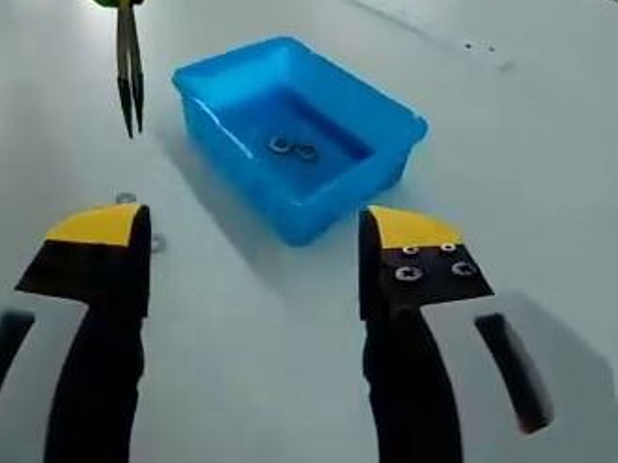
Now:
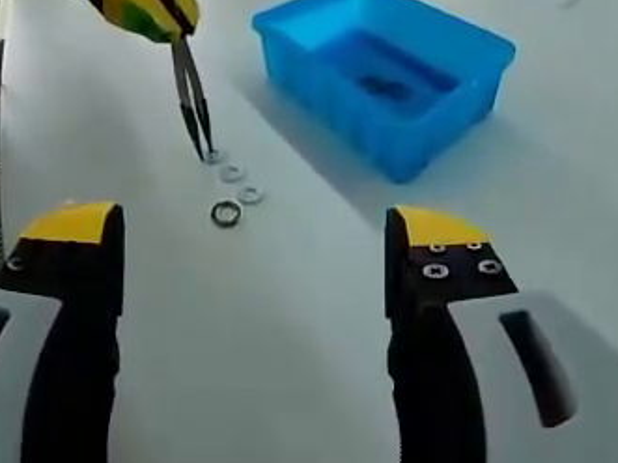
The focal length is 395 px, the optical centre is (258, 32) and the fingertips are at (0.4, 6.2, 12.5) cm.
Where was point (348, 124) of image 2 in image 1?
[251, 186]
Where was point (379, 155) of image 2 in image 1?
[278, 219]
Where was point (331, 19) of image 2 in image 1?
[255, 75]
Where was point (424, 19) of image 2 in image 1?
[343, 85]
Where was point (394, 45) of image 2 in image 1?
[314, 106]
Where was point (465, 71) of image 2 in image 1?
[377, 141]
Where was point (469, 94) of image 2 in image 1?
[376, 165]
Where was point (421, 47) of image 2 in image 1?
[338, 111]
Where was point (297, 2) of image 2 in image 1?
[220, 58]
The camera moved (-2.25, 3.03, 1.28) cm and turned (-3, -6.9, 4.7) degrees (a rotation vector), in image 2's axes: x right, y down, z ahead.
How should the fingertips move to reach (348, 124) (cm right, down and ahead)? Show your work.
Same point in image 1: (251, 186)
Lens distortion: too large to triangulate
Depth ≈ 23.9 cm
Right of the camera ≈ 5.6 cm
Down from the camera ≈ 5.8 cm
From the fingertips = (right, down, depth) - fingertips = (5.6, 5.8, 23.9) - (0.4, 6.2, 12.5) = (5.2, -0.4, 11.4) cm
Between the fingers? no
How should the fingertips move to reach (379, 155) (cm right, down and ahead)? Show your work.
Same point in image 1: (278, 219)
Lens distortion: too large to triangulate
Depth ≈ 21.8 cm
Right of the camera ≈ 7.2 cm
Down from the camera ≈ 7.3 cm
From the fingertips = (right, down, depth) - fingertips = (7.2, 7.3, 21.8) - (0.4, 6.2, 12.5) = (6.8, 1.1, 9.3) cm
Between the fingers? no
